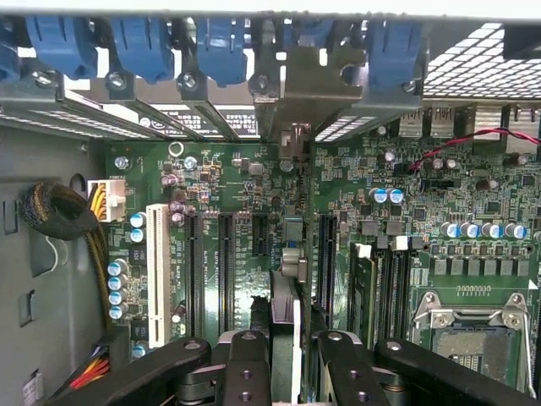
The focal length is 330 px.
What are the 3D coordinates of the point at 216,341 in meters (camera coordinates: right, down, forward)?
(-0.034, 0.085, 0.211)

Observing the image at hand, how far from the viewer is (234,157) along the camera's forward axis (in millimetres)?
202

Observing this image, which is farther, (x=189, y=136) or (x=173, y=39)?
(x=189, y=136)

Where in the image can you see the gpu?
(286, 317)

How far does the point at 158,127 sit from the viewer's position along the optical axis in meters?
0.154

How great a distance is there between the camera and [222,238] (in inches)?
7.94

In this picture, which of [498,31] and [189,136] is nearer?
[498,31]

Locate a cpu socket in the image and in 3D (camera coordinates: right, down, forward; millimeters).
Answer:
(469,325), at (127, 75, 210)

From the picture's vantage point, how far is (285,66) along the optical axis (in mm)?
92

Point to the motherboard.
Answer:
[380,220]

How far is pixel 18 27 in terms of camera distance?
8.3cm

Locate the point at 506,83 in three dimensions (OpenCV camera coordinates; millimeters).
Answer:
(99, -52, 137)

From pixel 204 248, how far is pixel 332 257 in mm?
79

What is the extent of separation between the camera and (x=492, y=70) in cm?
12.2

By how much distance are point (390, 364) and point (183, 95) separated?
0.098 metres

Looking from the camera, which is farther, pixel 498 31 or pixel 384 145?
pixel 384 145

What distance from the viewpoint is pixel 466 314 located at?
209 millimetres

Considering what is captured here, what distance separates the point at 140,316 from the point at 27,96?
155 millimetres

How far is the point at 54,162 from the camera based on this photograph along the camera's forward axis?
0.539ft

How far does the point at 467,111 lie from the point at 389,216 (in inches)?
2.82
